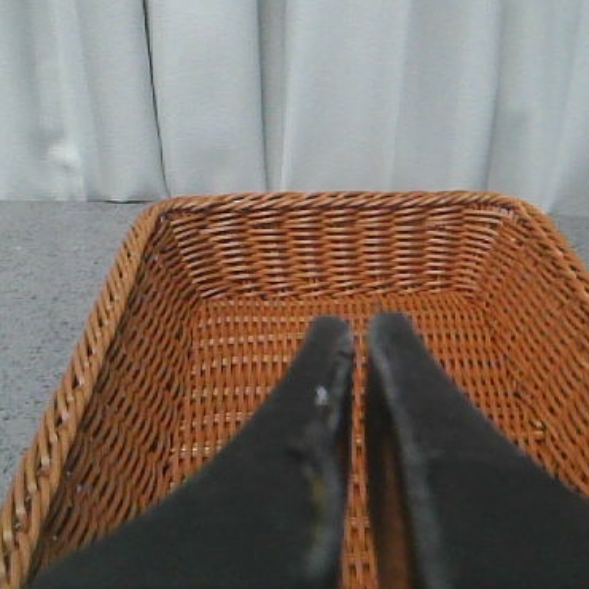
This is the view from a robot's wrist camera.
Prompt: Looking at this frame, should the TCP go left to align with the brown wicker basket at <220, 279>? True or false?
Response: True

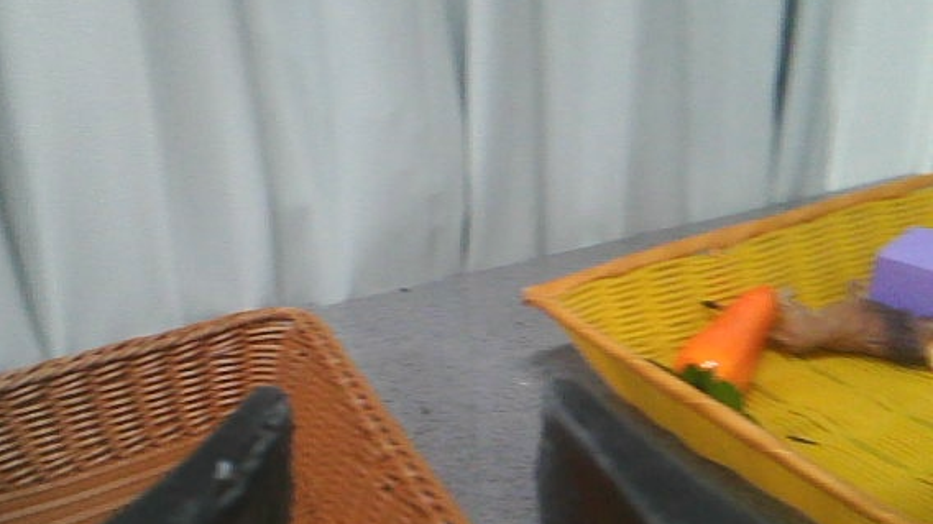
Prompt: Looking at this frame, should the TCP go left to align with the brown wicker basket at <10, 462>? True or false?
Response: True

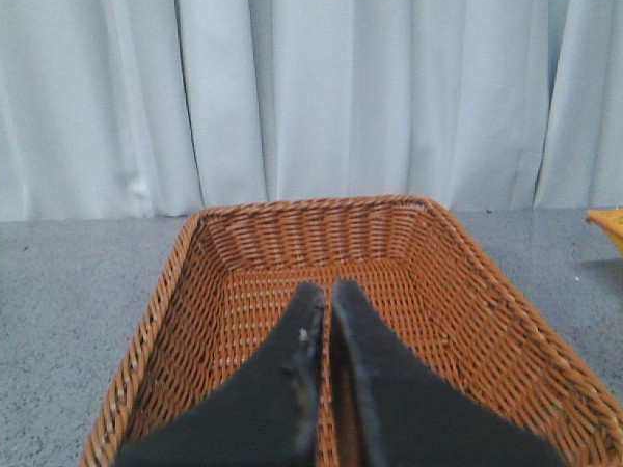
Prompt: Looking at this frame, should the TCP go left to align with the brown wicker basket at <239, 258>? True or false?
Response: True

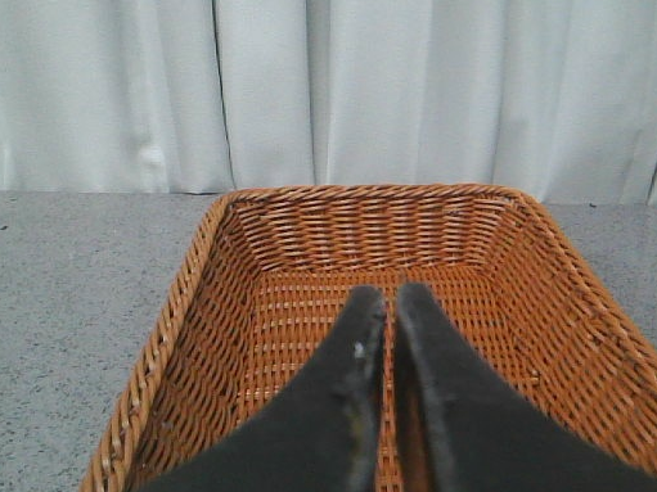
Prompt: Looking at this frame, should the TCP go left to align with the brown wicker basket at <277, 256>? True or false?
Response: True

